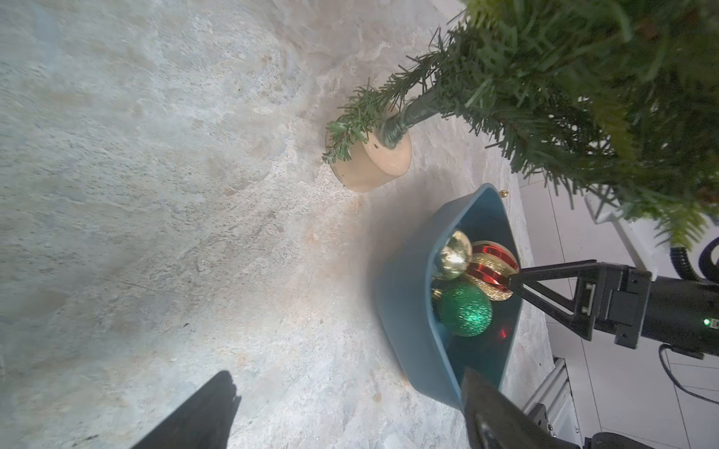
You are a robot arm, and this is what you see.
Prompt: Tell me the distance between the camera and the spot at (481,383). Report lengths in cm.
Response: 8.1 centimeters

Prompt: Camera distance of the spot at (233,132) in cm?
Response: 19.1 centimeters

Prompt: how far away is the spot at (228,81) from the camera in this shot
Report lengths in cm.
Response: 19.5 centimeters

